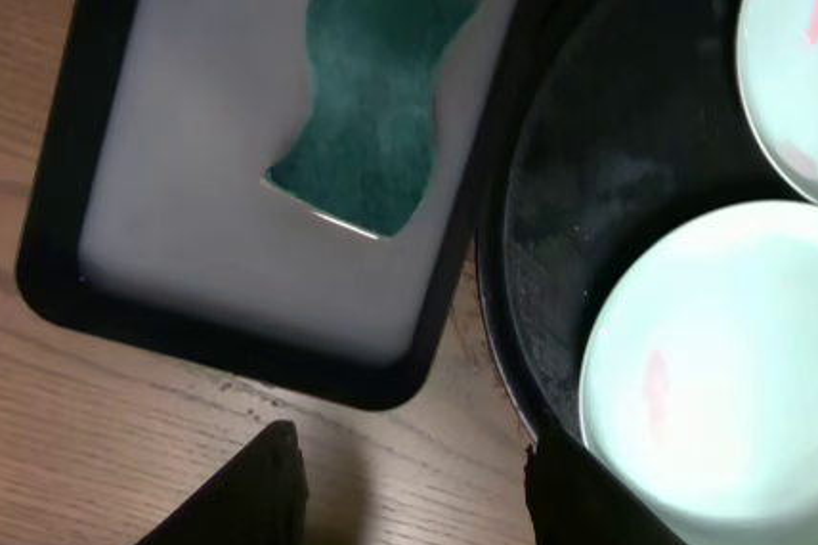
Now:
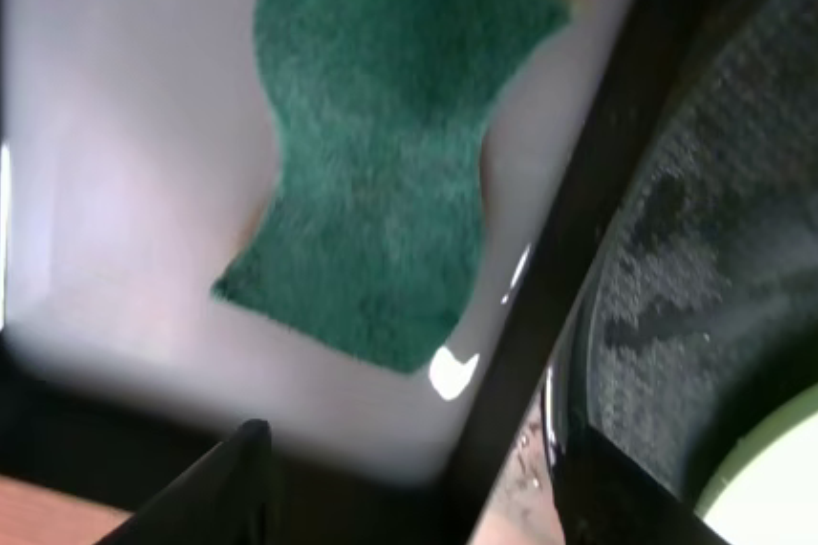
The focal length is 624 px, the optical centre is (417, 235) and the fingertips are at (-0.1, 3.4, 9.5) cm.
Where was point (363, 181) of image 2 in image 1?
[366, 99]
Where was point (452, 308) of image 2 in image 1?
[417, 189]
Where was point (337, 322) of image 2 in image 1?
[344, 197]
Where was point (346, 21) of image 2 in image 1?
[361, 8]
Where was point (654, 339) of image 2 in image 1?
[545, 233]
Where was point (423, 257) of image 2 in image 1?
[401, 151]
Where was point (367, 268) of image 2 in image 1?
[367, 156]
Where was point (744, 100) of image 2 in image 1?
[578, 73]
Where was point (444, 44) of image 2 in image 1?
[413, 23]
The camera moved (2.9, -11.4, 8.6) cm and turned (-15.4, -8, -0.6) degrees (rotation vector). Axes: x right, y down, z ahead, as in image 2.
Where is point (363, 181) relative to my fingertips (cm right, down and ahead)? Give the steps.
Same point in image 1: (366, 99)
Lens distortion: small
Without the rotation = (366, 99) rotated by (15.4, 8, 0.6) degrees = (456, -93)
Disparity in y = -93 - 181 = -274 px
Pixels from centre = -93 - 235 = -328 px
Depth = (focal length × move down - pixels from centre × move ahead) / disparity = (624 × (-11.4) - (-328) × 8.6) / (-274) = (-7113.6 - (-2820.8)) / (-274) = -4292.8 / (-274) = 15.7 cm
Right of the camera = (x - centre x) × depth / focal length = (363 - 417) × 15.7 / 624 = -1.4 cm
Down from the camera = (y - centre y) × depth / focal length = (181 - 235) × 15.7 / 624 = -1.4 cm
From the fingertips = (right, down, depth) - fingertips = (-1.4, -1.4, 15.7) - (-0.1, 3.4, 9.5) = (-1.3, -4.8, 6.2) cm
Between the fingers? no
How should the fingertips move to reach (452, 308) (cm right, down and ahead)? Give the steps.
Same point in image 1: (417, 189)
Lens distortion: small
Without the rotation = (417, 189) rotated by (15.4, 8, 0.6) degrees = (509, 11)
Disparity in y = 11 - 308 = -297 px
Pixels from centre = 11 - 235 = -224 px
Depth = (focal length × move down - pixels from centre × move ahead) / disparity = (624 × (-11.4) - (-224) × 8.6) / (-297) = (-7113.6 - (-1926.4)) / (-297) = -5187.2 / (-297) = 17.5 cm
Right of the camera = (x - centre x) × depth / focal length = (452 - 417) × 17.5 / 624 = 1.0 cm
Down from the camera = (y - centre y) × depth / focal length = (308 - 235) × 17.5 / 624 = 2.0 cm
From the fingertips = (right, down, depth) - fingertips = (1.0, 2.0, 17.5) - (-0.1, 3.4, 9.5) = (1.1, -1.4, 8.0) cm
Between the fingers? no
